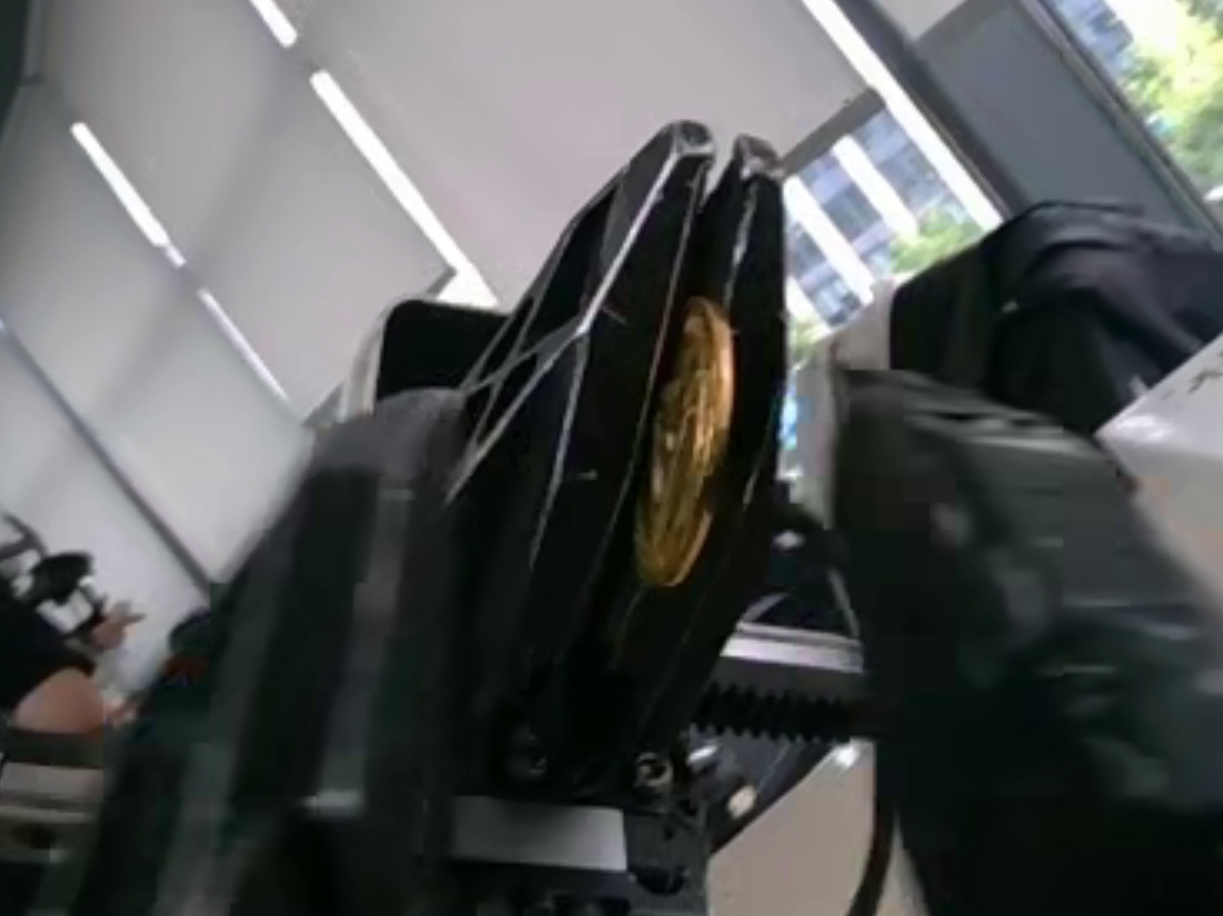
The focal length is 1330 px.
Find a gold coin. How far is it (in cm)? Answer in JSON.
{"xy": [688, 441], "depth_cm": 10.7}
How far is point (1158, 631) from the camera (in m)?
0.066
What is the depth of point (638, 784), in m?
0.130
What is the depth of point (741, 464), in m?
0.106
